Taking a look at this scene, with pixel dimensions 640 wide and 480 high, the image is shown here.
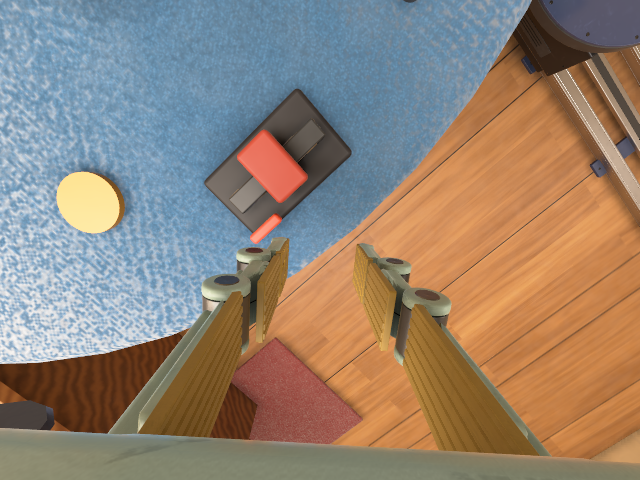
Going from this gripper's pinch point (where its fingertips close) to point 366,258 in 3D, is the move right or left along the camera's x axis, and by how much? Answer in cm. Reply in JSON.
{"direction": "right", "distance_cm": 2.9}

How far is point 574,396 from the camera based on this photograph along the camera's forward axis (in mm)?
1216

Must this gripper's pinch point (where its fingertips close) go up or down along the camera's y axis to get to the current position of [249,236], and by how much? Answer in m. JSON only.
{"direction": "up", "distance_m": 0.025}

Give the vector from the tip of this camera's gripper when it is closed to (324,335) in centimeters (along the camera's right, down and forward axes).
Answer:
(1.7, 36.7, 93.5)

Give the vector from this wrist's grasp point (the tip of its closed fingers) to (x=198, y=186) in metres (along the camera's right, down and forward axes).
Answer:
(-0.123, -0.075, 0.080)

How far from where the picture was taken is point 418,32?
9.81 inches

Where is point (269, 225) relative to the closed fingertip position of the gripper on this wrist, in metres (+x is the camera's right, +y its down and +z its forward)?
(-0.049, -0.035, 0.064)

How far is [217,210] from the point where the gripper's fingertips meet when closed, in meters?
0.146

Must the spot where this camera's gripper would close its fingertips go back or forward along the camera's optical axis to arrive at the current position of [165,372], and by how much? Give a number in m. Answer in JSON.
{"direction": "back", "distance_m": 0.119}

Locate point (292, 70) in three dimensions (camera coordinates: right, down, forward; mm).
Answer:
(-25, -155, 255)

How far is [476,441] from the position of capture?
7.0 cm

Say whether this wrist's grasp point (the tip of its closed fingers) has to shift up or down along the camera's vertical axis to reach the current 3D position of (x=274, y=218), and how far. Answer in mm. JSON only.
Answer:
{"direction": "up", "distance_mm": 42}

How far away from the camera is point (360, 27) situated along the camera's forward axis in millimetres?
248

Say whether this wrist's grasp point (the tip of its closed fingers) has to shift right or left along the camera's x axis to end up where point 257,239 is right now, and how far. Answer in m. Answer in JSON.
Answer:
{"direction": "left", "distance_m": 0.061}

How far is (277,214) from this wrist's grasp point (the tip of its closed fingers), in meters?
0.090

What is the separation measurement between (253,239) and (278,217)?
0.032 meters

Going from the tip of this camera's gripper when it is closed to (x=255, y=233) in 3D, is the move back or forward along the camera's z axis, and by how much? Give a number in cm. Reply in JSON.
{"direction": "forward", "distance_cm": 6.6}

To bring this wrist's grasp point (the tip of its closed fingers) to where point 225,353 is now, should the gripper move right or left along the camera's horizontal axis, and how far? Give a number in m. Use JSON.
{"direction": "left", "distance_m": 0.034}
